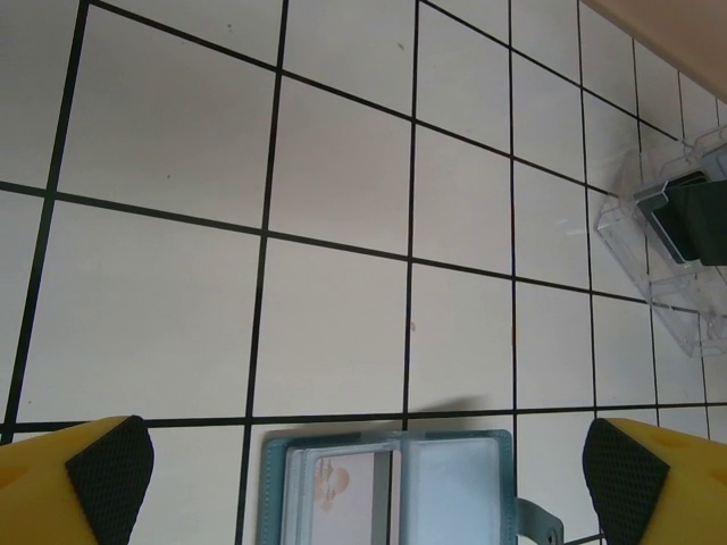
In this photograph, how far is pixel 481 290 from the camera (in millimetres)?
327

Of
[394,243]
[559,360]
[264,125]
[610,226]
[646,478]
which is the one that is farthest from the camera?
[610,226]

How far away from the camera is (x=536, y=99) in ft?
1.282

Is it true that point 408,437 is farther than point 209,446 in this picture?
Yes

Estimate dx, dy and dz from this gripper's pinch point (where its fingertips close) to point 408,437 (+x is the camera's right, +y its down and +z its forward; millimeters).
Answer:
(26, 62, 173)

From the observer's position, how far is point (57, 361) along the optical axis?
0.192 meters

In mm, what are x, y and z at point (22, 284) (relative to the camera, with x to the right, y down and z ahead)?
(-145, 4, 190)

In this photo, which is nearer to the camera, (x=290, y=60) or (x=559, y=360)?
(x=290, y=60)

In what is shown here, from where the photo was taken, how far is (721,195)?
0.364 meters

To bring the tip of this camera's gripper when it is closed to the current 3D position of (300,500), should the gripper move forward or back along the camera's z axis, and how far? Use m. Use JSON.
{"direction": "forward", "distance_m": 0.132}

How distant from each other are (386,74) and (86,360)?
25.0cm

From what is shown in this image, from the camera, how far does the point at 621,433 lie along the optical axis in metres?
0.082

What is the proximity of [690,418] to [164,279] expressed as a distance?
1.696 ft

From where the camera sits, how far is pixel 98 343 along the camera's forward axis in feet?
0.660

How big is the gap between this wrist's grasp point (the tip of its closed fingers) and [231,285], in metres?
0.160

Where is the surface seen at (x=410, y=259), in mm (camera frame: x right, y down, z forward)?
(33, -10, 298)

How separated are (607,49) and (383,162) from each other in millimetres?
337

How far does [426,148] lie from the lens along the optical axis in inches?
12.50

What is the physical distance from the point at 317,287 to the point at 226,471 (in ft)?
0.350

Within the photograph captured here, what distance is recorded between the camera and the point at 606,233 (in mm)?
415

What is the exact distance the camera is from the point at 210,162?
0.780 ft

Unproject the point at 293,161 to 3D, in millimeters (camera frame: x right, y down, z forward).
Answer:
(-40, -66, 263)

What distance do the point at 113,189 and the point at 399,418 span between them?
0.667ft

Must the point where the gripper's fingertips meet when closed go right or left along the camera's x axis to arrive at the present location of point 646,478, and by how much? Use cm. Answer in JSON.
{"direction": "right", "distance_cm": 4.6}

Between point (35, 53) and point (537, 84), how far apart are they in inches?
14.40

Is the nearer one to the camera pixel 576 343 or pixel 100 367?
pixel 100 367

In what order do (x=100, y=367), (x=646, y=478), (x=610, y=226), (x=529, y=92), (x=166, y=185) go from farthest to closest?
1. (x=610, y=226)
2. (x=529, y=92)
3. (x=166, y=185)
4. (x=100, y=367)
5. (x=646, y=478)
